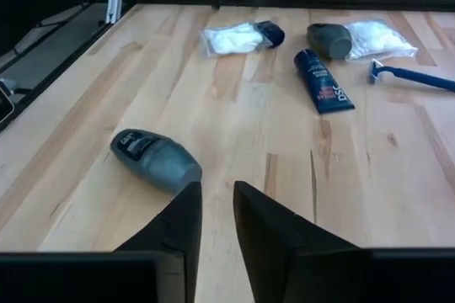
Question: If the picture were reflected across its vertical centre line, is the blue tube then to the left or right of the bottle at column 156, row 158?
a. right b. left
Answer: b

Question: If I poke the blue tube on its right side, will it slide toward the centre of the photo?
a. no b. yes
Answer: b

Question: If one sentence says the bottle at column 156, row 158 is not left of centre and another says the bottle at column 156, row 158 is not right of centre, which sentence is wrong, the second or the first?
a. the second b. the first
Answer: b

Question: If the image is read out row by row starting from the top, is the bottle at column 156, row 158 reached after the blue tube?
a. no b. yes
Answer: b

